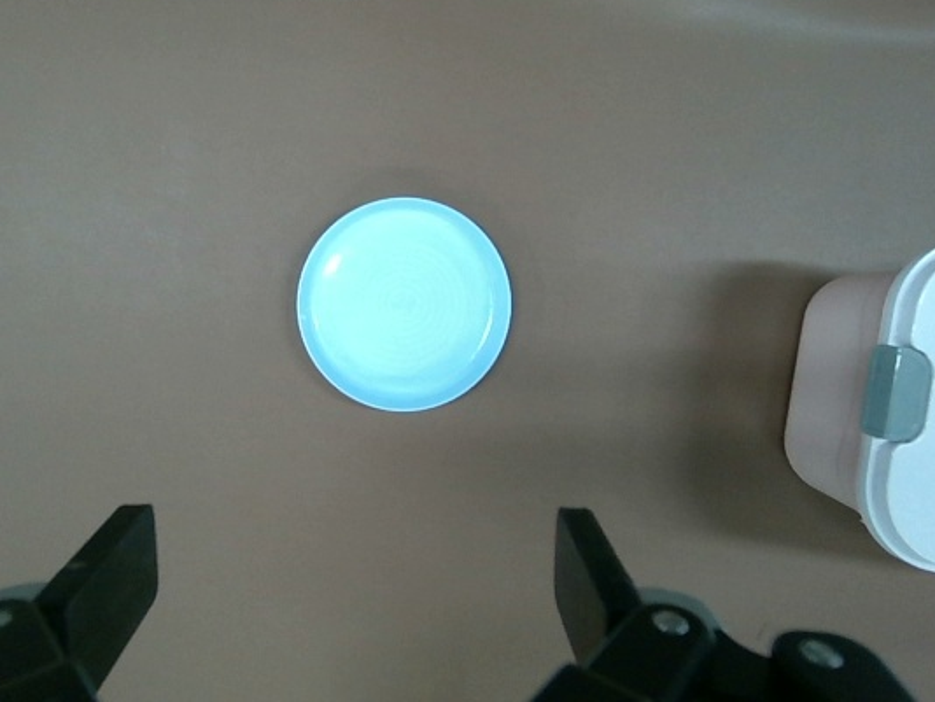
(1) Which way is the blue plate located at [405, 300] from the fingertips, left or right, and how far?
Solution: 1.6 centimetres right
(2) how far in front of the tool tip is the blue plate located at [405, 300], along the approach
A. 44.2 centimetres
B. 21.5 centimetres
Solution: A
